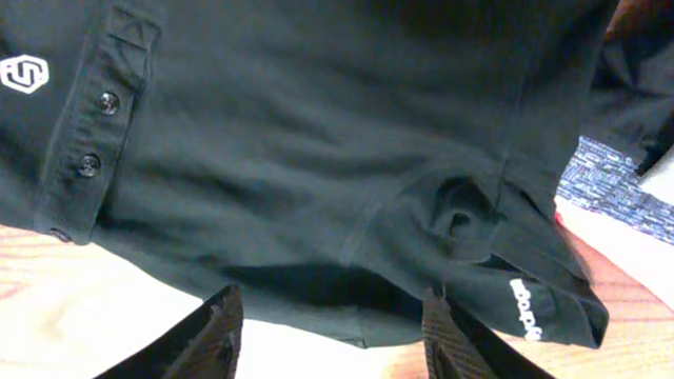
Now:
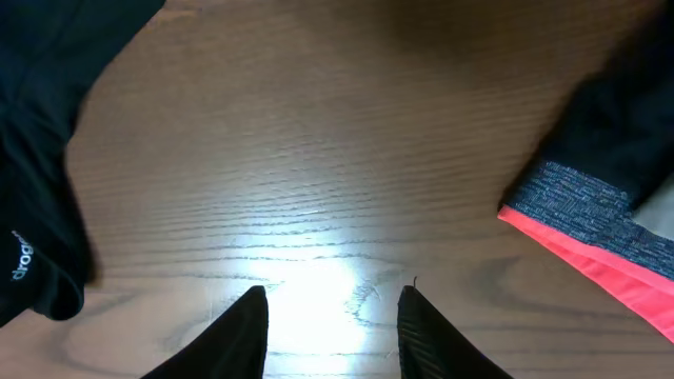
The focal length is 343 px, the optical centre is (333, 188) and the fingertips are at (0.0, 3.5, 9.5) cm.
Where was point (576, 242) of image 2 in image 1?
[579, 210]
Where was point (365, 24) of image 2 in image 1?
out of view
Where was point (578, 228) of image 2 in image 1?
[579, 195]
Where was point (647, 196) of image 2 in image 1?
[653, 163]
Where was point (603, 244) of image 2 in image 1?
[606, 211]
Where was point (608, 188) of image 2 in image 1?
[612, 154]
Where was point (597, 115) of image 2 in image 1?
[604, 78]
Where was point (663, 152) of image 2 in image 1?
[671, 115]
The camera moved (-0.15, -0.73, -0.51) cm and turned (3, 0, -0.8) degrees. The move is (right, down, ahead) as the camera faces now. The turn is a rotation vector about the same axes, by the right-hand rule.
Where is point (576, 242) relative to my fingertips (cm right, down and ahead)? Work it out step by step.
Same point in image 1: (579, 210)
Lens distortion: small, but the point shifts too little to triangulate reliably
Depth ≈ 20.4 cm
Right of the camera ≈ 14.6 cm
Down from the camera ≈ 3.3 cm
From the fingertips = (right, down, depth) − fingertips = (14.6, 3.3, 20.4) − (0.0, 3.5, 9.5) = (14.6, -0.2, 10.9) cm
Between the fingers? no
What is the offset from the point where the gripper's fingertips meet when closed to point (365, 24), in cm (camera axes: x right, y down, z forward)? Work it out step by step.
Same point in image 1: out of view, so can't triangulate
Depth ≈ 20.2 cm
Right of the camera = (x − centre x) × depth ÷ focal length = (365 − 333) × 20.2 ÷ 343 = 1.9 cm
Down from the camera = (y − centre y) × depth ÷ focal length = (24 − 188) × 20.2 ÷ 343 = -9.7 cm
From the fingertips = (right, down, depth) − fingertips = (1.9, -9.7, 20.2) − (0.0, 3.5, 9.5) = (1.9, -13.2, 10.7) cm
Between the fingers? no
